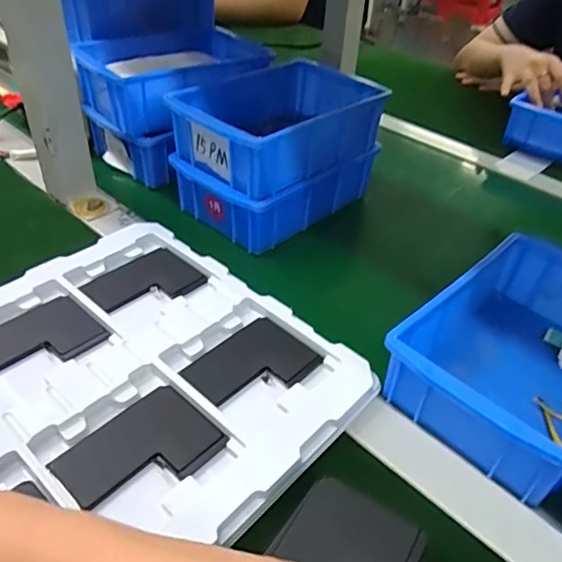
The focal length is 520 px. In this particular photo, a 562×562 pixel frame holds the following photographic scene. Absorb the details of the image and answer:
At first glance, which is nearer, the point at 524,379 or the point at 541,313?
the point at 524,379

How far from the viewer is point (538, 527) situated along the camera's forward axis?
12.67 inches

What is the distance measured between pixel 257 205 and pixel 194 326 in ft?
0.430

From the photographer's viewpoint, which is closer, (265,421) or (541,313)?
(265,421)

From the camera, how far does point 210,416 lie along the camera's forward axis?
0.351 meters

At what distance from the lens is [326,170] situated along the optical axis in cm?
51.7

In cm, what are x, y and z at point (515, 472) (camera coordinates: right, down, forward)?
(14.5, 11.8, 32.4)

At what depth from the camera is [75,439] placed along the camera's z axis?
13.21 inches

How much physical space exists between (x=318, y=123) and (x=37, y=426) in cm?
33.5

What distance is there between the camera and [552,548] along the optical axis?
31.5 cm

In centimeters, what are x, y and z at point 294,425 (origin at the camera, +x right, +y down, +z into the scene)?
(0.9, 9.6, 34.7)

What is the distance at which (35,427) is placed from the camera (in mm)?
331

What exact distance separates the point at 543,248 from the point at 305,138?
0.748 feet

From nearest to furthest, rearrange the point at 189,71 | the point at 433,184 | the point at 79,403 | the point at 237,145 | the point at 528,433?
the point at 528,433
the point at 79,403
the point at 237,145
the point at 189,71
the point at 433,184

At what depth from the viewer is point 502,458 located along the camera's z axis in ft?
1.075

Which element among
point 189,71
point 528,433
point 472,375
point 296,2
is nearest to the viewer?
point 528,433

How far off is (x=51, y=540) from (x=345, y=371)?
0.235 meters

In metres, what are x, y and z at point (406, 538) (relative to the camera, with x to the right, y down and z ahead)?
(0.067, 0.139, 0.281)

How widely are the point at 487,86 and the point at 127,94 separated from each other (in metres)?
0.637

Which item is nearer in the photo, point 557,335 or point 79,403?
point 79,403

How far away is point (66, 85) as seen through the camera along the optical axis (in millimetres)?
704

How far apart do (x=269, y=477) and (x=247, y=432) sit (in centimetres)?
3.6

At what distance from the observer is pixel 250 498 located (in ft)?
1.012
